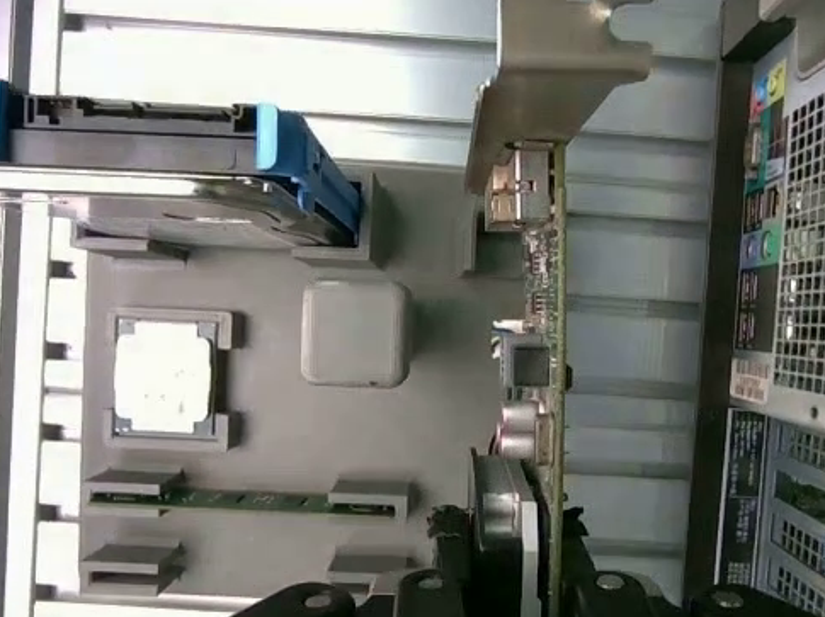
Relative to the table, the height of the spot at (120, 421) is 0.7 inches.
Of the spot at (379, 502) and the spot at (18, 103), the spot at (379, 502) is lower.
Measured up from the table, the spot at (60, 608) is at 0.0 inches.
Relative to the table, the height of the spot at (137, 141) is 6.1 inches.
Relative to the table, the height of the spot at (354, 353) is 5.7 inches.
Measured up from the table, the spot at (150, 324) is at 0.8 inches.
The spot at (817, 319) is 3.2 inches above the table.
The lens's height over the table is 12.8 inches.
